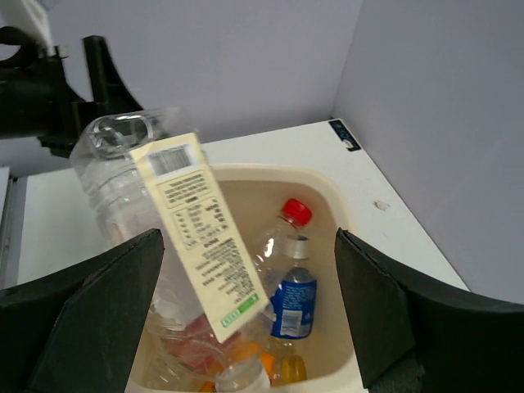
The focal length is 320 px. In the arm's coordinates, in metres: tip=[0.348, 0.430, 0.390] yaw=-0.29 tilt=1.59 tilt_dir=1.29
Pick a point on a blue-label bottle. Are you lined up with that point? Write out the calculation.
Blue-label bottle: pixel (293, 299)
Where the gripper would land if it went straight down: (231, 389)
Offset right in the picture ≈ 0.061 m
Offset up in the picture ≈ 0.064 m
Picture right, in the arm's axes = (cos(yaw), sin(yaw)) = (cos(-0.29), sin(-0.29)) = (0.958, -0.286)
Picture up, in the arm's axes = (-sin(yaw), cos(yaw)) = (0.286, 0.958)
Move = offset right × picture right + offset up × picture up = 0.061 × (0.958, -0.286) + 0.064 × (0.286, 0.958) = (0.077, 0.044) m
New position = tip + move = (0.348, 0.430) + (0.077, 0.044) = (0.425, 0.474) m
Length of the move = √(0.077² + 0.044²) = 0.089 m
Lined up (within 0.02 m)? 0.089 ≥ 0.02, so no
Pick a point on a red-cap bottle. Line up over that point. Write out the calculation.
Red-cap bottle: pixel (295, 214)
Where the gripper would land if it went straight down: (231, 389)
Offset right in the picture ≈ 0.051 m
Offset up in the picture ≈ 0.116 m
Picture right, in the arm's axes = (cos(yaw), sin(yaw)) = (cos(-0.29), sin(-0.29)) = (0.958, -0.286)
Picture up, in the arm's axes = (-sin(yaw), cos(yaw)) = (0.286, 0.958)
Move = offset right × picture right + offset up × picture up = 0.051 × (0.958, -0.286) + 0.116 × (0.286, 0.958) = (0.082, 0.097) m
New position = tip + move = (0.348, 0.430) + (0.082, 0.097) = (0.430, 0.527) m
Length of the move = √(0.082² + 0.097²) = 0.127 m
Lined up already (within 0.02 m)? 0.127 ≥ 0.02, so no
